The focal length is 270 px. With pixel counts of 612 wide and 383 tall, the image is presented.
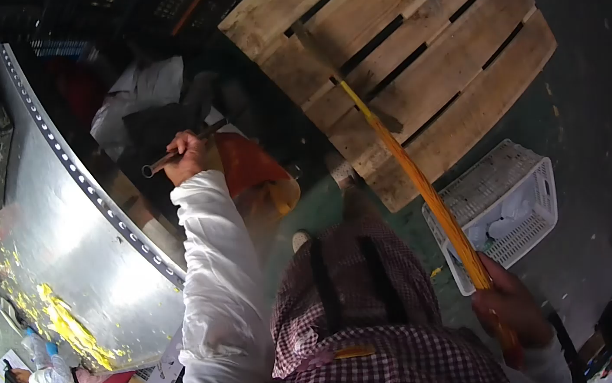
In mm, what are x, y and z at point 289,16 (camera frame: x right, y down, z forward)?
(-37, -571, 746)

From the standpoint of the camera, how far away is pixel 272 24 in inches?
29.43

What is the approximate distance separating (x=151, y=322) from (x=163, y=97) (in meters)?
0.615

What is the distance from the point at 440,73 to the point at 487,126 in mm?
277

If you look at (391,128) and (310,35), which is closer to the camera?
(310,35)

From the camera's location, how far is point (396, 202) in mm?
991

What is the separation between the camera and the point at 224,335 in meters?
0.225

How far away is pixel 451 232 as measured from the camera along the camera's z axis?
0.362m

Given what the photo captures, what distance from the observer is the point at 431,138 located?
88.3 cm

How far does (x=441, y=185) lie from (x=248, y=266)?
3.177ft

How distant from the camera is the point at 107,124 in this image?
0.587m

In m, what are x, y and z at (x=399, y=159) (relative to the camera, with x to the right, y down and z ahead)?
(0.184, -0.059, 0.499)

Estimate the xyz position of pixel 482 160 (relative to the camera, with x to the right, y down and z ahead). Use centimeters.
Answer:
(78.9, -11.1, 99.5)

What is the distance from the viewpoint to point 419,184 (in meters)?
0.442

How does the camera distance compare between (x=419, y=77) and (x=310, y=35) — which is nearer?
(x=310, y=35)

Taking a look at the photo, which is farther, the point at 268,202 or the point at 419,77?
the point at 419,77

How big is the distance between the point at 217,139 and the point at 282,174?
0.257 meters

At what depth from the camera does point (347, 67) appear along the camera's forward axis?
2.619 ft

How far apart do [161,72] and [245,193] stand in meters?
0.457

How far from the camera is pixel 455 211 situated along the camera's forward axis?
940 millimetres

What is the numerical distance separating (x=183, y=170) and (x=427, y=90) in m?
0.804
